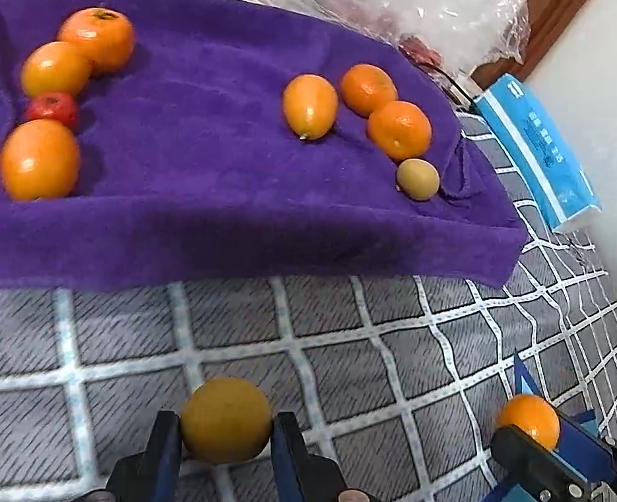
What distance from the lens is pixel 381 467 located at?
0.472 ft

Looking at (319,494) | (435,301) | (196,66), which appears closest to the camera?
(319,494)

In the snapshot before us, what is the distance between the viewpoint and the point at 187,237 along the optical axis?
133 millimetres

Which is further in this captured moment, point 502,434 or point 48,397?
point 502,434

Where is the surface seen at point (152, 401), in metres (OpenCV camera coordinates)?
(-0.051, 0.049, 0.120)

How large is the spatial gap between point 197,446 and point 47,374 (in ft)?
0.18

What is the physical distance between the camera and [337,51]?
0.29m

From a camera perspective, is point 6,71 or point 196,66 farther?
point 196,66

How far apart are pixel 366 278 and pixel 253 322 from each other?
65 mm

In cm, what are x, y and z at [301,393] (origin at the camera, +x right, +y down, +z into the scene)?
(-0.2, 5.3, 14.7)

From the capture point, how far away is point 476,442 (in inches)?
6.78

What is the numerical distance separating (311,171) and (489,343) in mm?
136

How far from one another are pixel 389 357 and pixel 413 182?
107 mm

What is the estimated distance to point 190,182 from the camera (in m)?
0.17

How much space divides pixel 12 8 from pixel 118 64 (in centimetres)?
9.7

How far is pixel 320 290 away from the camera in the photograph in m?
0.18

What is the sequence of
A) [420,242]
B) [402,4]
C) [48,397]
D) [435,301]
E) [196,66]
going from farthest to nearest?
[402,4], [196,66], [435,301], [420,242], [48,397]

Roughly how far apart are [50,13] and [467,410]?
332 millimetres

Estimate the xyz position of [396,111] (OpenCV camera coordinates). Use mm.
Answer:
(57, -87, 240)

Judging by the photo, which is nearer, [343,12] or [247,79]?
[247,79]

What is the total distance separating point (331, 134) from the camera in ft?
0.81

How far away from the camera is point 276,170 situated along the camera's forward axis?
20.5 centimetres

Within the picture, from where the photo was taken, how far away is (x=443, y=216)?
0.25 metres
